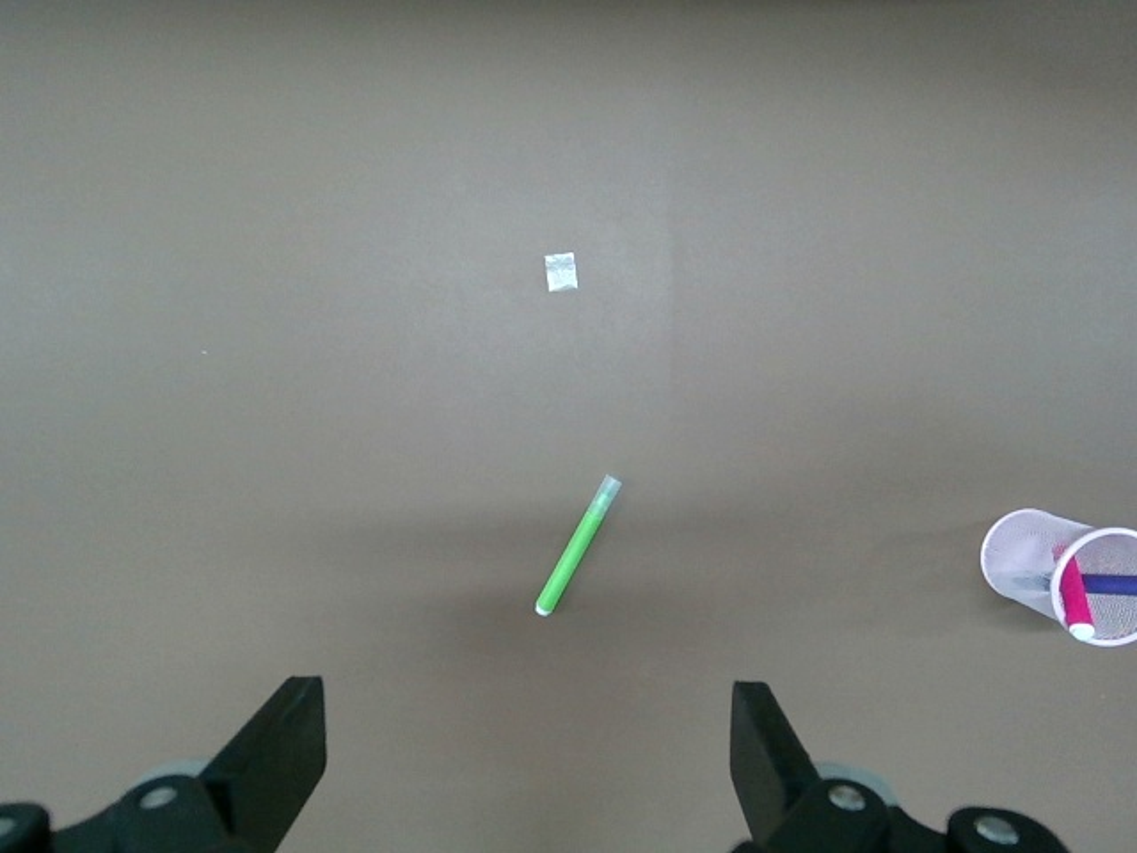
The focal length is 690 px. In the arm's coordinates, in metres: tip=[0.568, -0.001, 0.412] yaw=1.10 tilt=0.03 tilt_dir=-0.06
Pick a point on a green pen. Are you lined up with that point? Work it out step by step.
Green pen: pixel (574, 551)
Where the gripper would land: (557, 452)
Error right in the image ≈ 0.013 m
Error up in the image ≈ -0.083 m
Image right, in the arm's axes = (cos(yaw), sin(yaw)) = (cos(1.10), sin(1.10)) = (0.454, 0.891)
Image up, in the arm's axes = (-sin(yaw), cos(yaw)) = (-0.891, 0.454)
Move = error right · image right + error up · image up = 0.013 · (0.454, 0.891) + (-0.083) · (-0.891, 0.454) = (0.080, -0.026) m
New position = tip + move = (0.568, -0.001) + (0.080, -0.026) = (0.648, -0.027) m
Distance to move = √(0.080² + (-0.026)²) = 0.084 m
Lined up (within 0.02 m)? 0.084 ≥ 0.02, so no
